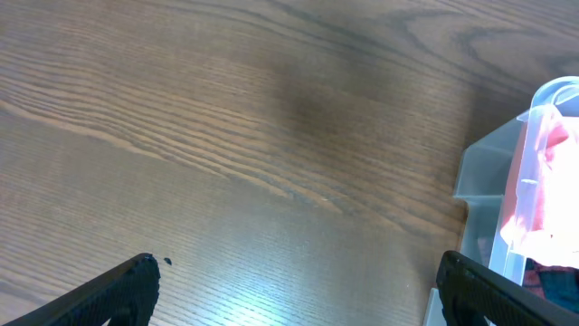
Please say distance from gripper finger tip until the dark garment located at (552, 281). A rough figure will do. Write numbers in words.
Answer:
two hundred seventy-nine millimetres
